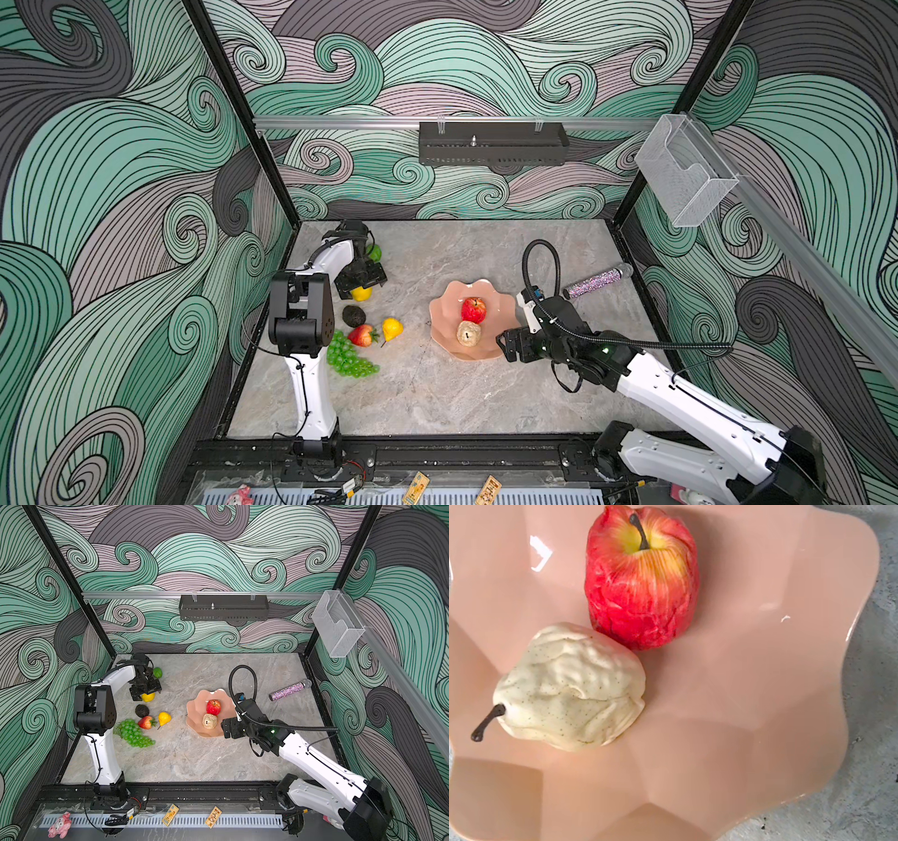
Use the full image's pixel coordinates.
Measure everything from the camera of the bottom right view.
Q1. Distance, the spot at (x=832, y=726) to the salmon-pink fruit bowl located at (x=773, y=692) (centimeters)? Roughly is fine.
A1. 4

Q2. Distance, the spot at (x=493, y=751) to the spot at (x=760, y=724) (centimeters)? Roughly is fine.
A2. 15

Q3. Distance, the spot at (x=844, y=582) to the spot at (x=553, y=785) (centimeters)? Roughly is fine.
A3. 18

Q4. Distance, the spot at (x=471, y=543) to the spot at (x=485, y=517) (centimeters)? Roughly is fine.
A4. 2

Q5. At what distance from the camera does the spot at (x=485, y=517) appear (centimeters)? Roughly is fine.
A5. 26

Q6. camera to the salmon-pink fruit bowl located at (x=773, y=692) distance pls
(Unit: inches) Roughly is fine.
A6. 9

